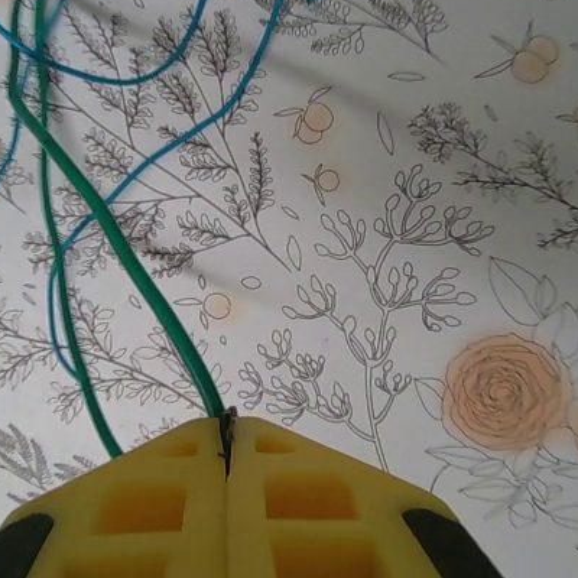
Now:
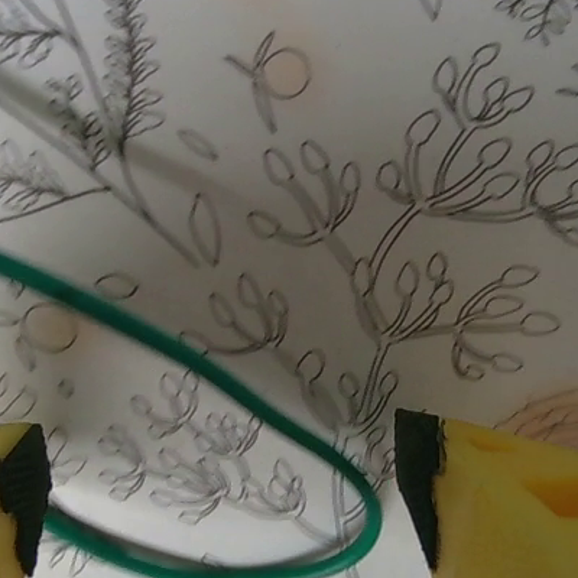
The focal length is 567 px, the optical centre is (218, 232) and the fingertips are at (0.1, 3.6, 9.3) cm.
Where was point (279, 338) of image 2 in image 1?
[332, 309]
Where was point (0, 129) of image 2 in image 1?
[201, 208]
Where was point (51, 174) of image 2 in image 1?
[222, 228]
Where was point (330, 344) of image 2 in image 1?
[358, 312]
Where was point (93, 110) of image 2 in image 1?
[243, 199]
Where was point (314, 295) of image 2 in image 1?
[348, 285]
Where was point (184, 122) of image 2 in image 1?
[283, 202]
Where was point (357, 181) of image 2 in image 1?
[364, 227]
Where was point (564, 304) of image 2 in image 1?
[476, 287]
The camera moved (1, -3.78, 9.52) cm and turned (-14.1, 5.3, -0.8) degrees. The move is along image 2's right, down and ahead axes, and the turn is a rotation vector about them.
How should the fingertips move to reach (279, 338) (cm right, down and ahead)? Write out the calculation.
In image 1: (332, 309)
Lens distortion: small
With the camera's turn undone = (332, 309) rotated by (14.1, -5.3, 0.8) degrees = (278, 170)
Shift in y = 170 - 338 = -168 px
Pixels from centre = 170 - 232 = -62 px
Depth = (focal length × move down - pixels from centre × move ahead) / shift = (567 × (-3.78) - (-62) × 9.52) / (-168) = (-2143.26 - (-590.24)) / (-168) = -1553.02 / (-168) = 9.2 cm
Right of the camera = (x - centre x) × depth / focal length = (279 - 218) × 9.2 / 567 = 1.0 cm
Down from the camera = (y - centre y) × depth / focal length = (338 - 232) × 9.2 / 567 = 1.7 cm
From the fingertips = (right, down, depth) - fingertips = (1.0, 1.7, 9.2) - (0.1, 3.6, 9.3) = (0.9, -1.9, -0.1) cm
Between the fingers? maybe
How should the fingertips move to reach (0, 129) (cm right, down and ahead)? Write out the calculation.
In image 1: (201, 208)
Lens distortion: small
With the camera's turn undone = (201, 208) rotated by (14.1, -5.3, 0.8) degrees = (147, 62)
Shift in x = 147 - 0 = 147 px
Pixels from centre = 147 - 218 = -71 px
Depth = (focal length × move right - pixels from centre × move ahead) / shift = (567 × 1 - (-71) × 9.52) / 147 = (567 - (-675.92)) / 147 = 1242.92 / 147 = 8.5 cm
Right of the camera = (x - centre x) × depth / focal length = (0 - 218) × 8.5 / 567 = -3.3 cm
Down from the camera = (y - centre y) × depth / focal length = (129 - 232) × 8.5 / 567 = -1.5 cm
From the fingertips = (right, down, depth) - fingertips = (-3.3, -1.5, 8.5) - (0.1, 3.6, 9.3) = (-3.4, -5.1, -0.8) cm
Between the fingers? no
